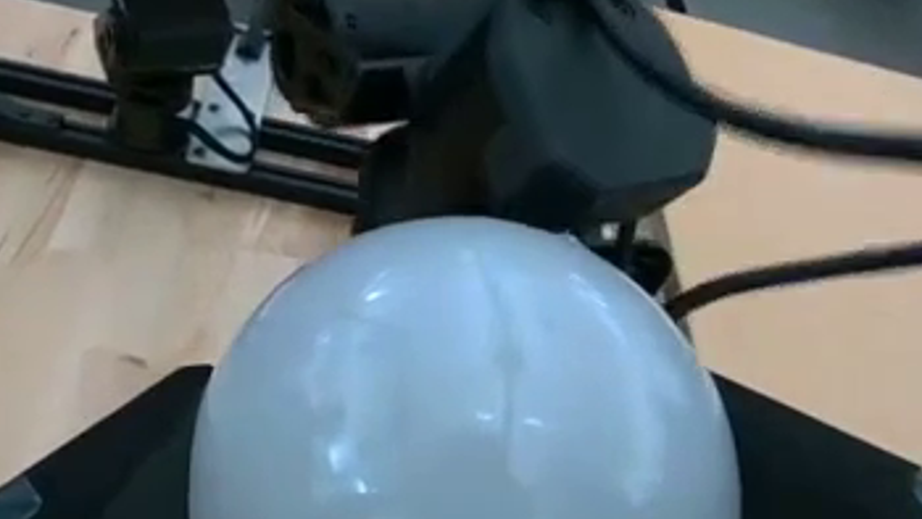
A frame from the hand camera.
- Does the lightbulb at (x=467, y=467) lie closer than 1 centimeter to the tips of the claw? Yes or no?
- no
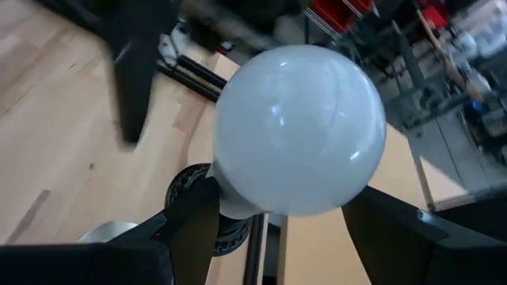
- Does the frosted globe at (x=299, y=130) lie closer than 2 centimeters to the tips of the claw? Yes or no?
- no
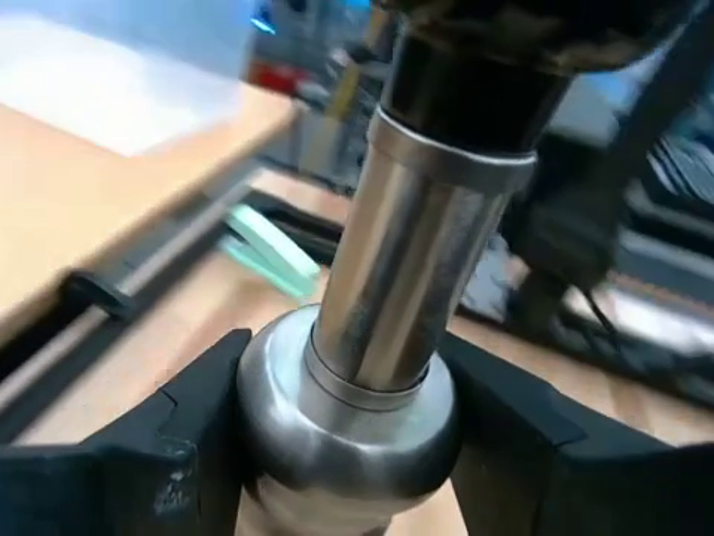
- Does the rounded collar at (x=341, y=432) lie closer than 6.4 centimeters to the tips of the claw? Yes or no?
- yes
